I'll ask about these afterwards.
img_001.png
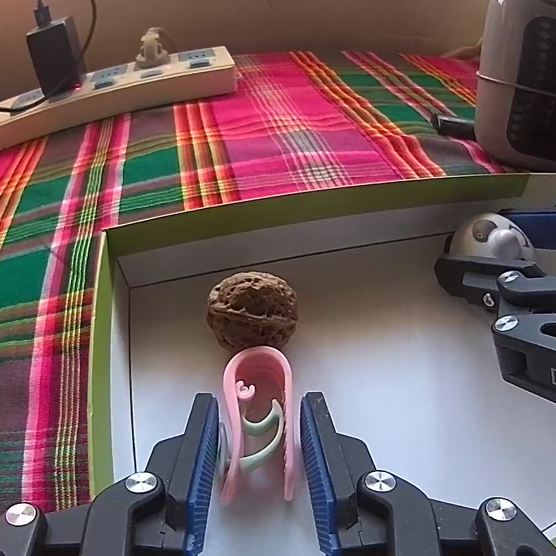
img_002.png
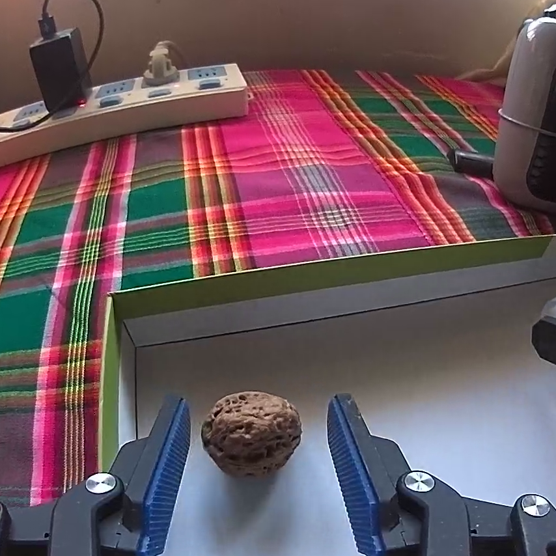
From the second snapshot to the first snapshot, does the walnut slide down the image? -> no
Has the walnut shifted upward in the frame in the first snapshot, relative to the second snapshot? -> yes
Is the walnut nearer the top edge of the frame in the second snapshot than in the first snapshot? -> no
